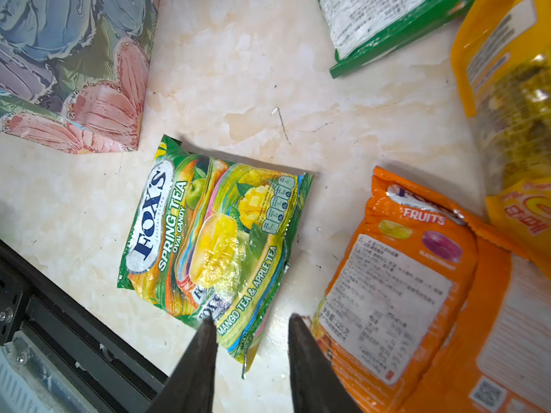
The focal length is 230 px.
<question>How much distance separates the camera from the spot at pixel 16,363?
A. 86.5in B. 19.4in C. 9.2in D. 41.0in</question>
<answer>C. 9.2in</answer>
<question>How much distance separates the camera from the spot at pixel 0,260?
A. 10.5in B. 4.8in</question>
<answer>A. 10.5in</answer>
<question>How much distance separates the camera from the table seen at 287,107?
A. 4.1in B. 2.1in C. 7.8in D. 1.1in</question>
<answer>C. 7.8in</answer>
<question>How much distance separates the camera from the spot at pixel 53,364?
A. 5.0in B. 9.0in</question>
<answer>B. 9.0in</answer>
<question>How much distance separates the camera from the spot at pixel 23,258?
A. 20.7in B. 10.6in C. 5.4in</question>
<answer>B. 10.6in</answer>
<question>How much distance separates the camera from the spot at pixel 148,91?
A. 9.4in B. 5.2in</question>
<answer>A. 9.4in</answer>
